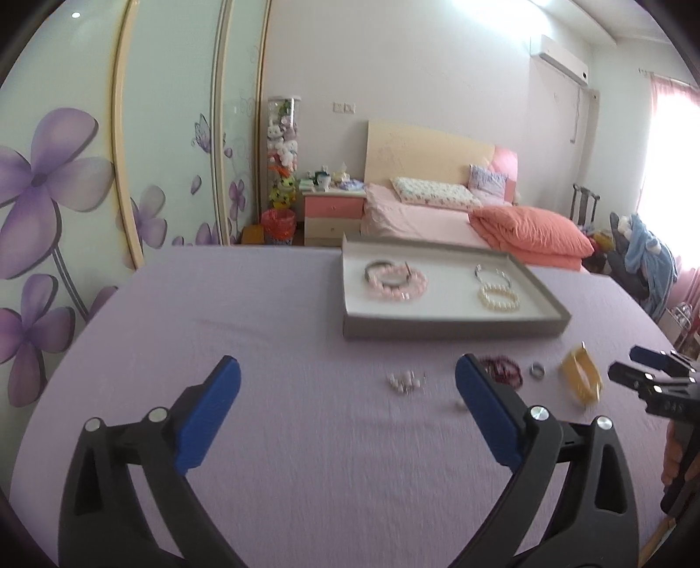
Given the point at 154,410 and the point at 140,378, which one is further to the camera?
the point at 140,378

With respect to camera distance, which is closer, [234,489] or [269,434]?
[234,489]

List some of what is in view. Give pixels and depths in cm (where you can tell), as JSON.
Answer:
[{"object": "watch", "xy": [581, 378]}, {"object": "window", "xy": [674, 143]}, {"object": "tray", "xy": [450, 327], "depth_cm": 27.3}]

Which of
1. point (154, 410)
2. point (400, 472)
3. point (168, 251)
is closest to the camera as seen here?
point (154, 410)

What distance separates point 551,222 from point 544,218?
0.055 meters

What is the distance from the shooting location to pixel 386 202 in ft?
5.794

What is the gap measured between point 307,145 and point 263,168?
423 mm

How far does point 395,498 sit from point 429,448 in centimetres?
5.3

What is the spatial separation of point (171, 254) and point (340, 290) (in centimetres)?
31.8

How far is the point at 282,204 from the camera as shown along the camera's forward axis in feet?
6.619

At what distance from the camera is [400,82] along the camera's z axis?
1705 mm

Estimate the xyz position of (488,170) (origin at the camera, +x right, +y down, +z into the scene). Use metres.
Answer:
(1.257, -1.032, 2.021)

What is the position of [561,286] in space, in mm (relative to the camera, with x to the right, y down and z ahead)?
(447, 3, 433)

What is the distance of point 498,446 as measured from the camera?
0.065 m

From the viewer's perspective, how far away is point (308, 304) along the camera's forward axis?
0.326 meters

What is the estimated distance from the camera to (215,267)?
1.247 ft

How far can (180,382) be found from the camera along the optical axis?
0.208m

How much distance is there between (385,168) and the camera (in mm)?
2046
